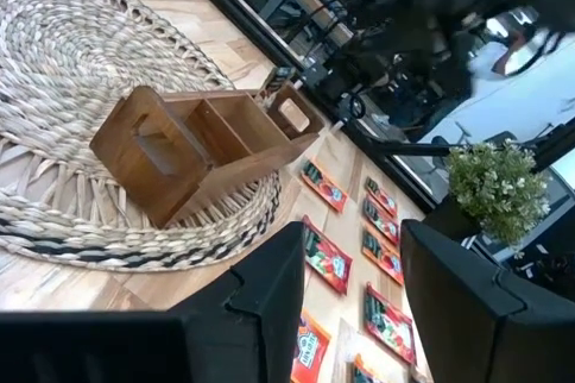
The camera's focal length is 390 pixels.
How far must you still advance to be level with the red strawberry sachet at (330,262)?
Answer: 24.6 centimetres
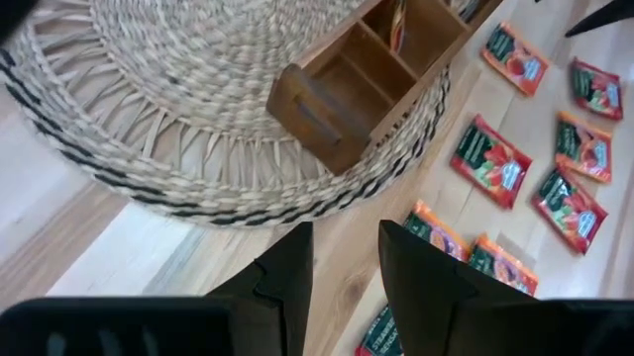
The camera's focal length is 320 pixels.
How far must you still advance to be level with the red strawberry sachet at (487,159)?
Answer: 19.5 centimetres
